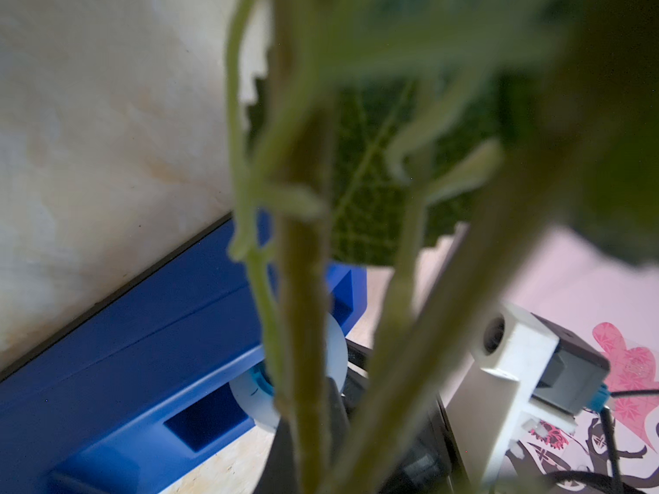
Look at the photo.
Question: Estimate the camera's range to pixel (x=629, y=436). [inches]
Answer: About 21.8 in.

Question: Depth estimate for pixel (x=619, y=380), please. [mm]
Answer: About 580 mm.

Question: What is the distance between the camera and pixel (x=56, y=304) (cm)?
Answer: About 10.0 cm.

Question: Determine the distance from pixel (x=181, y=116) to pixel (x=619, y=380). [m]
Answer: About 0.797 m.

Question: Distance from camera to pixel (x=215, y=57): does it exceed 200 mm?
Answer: No.

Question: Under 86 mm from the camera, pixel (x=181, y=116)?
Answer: No.

